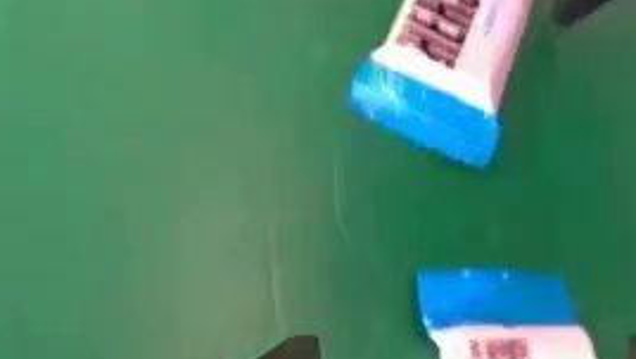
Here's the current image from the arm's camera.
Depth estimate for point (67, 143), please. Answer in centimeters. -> The depth is 15.0 cm.
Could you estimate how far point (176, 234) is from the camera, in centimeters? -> Point (176, 234) sits about 14.6 cm away.
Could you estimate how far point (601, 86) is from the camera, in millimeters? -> 185 mm or so.
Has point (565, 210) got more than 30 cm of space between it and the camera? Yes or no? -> no
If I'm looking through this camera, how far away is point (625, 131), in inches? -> I'd estimate 7.1 in.
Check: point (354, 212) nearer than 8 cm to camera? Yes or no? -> no
